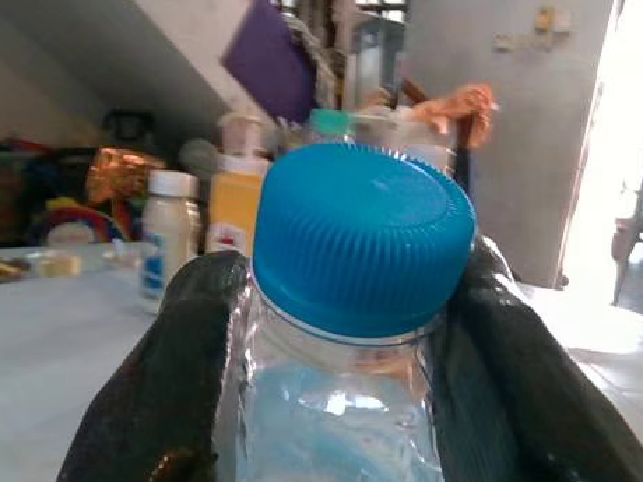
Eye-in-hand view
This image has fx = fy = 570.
1. What distance is pixel 438,454 from the camera at? Use cm. Roughly is fine.
9 cm
2. Q: distance between pixel 316,157 and pixel 537,359? Use cm. Roughly is fine.
4 cm
3. What's the depth of pixel 316,157 in this frame? Use cm. Roughly is fine.
8 cm
4. Compute the depth of pixel 537,359 in camera coordinates. Use cm. Roughly is fine.
7 cm
